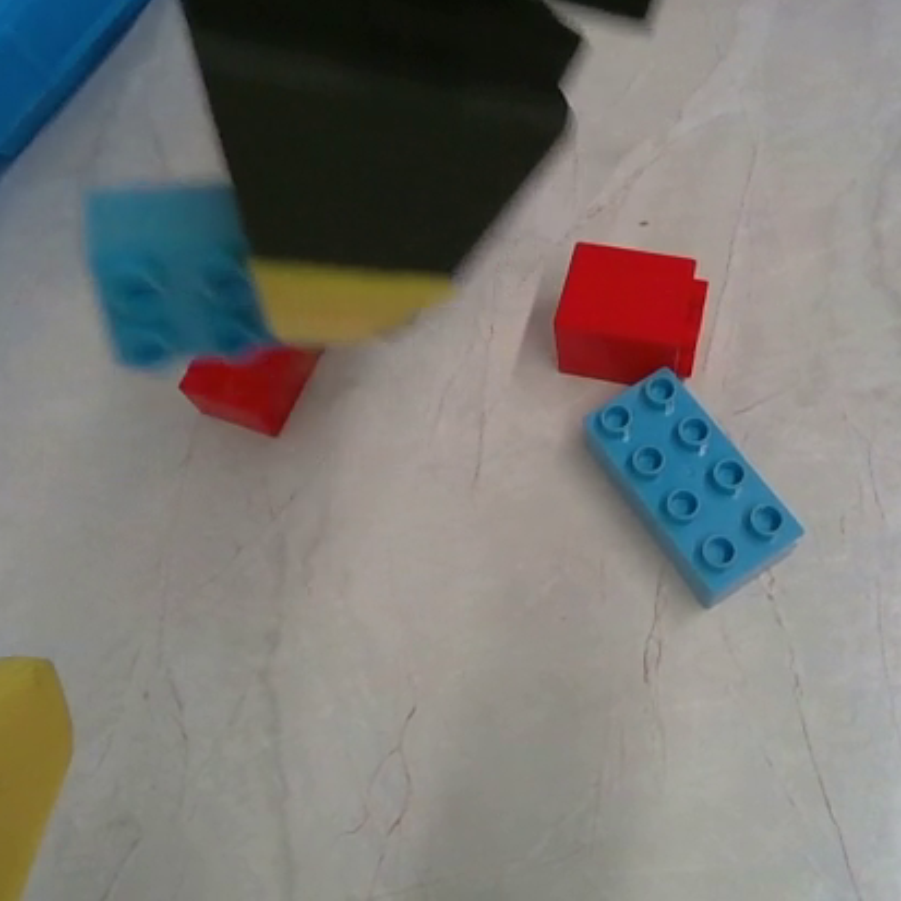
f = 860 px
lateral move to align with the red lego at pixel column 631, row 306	1.7 inches to the right
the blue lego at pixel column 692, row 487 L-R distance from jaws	2.3 inches to the right
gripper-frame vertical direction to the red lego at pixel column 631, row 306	down
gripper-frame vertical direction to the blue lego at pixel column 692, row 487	down
